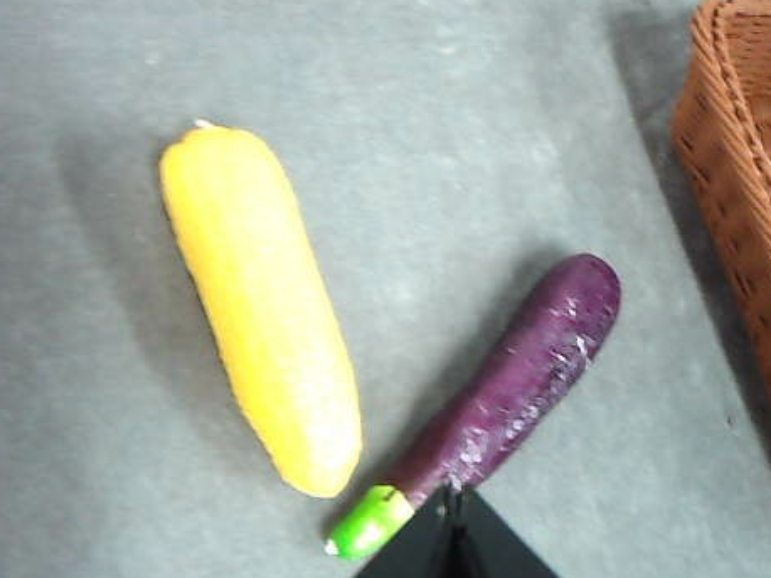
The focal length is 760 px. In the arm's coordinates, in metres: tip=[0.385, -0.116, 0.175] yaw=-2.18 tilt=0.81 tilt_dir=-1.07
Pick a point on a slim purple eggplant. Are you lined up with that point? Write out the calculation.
Slim purple eggplant: pixel (559, 329)
Where the gripper would land if lowered vertically: (259, 574)
Error right in the image: about 0.104 m
Error up in the image: about 0.096 m
Image right, in the arm's axes = (cos(yaw), sin(yaw)) = (cos(-2.18), sin(-2.18)) = (-0.572, -0.820)
Image up, in the arm's axes = (-sin(yaw), cos(yaw)) = (0.820, -0.572)
Move = error right * image right + error up * image up = 0.104 * (-0.572, -0.820) + 0.096 * (0.820, -0.572) = (0.019, -0.140) m
Goal = tip + move = (0.385, -0.116) + (0.019, -0.140) = (0.404, -0.256) m
Distance to move = sqrt(0.019^2 + (-0.140)^2) = 0.141 m
Lined up (within 0.02 m)? 0.141 >= 0.02, so no
